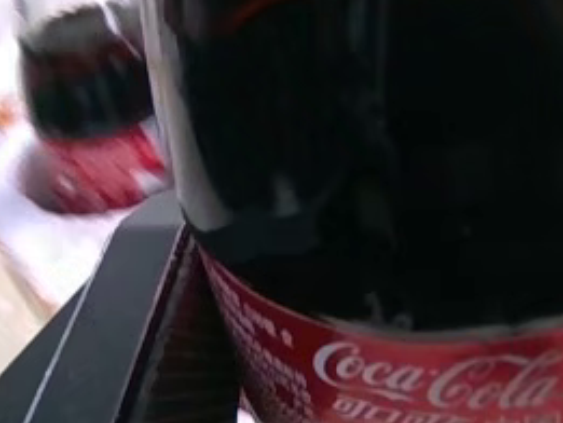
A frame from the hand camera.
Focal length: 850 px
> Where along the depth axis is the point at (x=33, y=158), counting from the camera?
26.4 cm.
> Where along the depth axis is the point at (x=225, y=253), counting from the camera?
6.7 cm.
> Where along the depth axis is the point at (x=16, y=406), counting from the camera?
6.3 cm.
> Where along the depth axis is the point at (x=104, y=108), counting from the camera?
24.4 cm.
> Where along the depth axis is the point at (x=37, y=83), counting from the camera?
24.6 cm.
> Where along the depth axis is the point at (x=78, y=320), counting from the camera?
6.9 cm.
